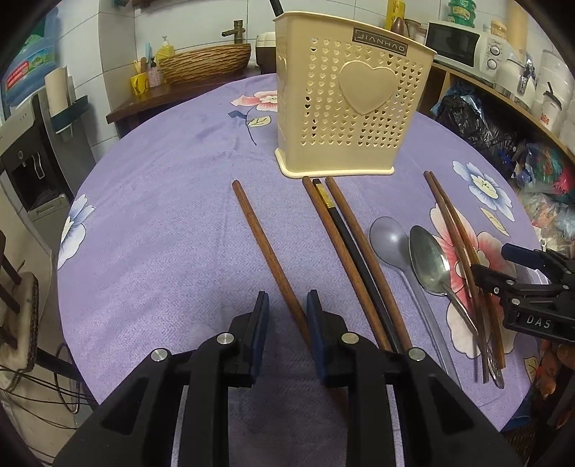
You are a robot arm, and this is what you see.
* **depth margin point x=461, y=131 over point x=295, y=386:** 41.5 cm
* **point x=237, y=235 z distance from camera:** 16.0 cm
* **cream holder position in the image:** x=350, y=95
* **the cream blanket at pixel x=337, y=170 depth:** can't see any cream blanket
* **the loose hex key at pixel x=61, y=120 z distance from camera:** can't see any loose hex key
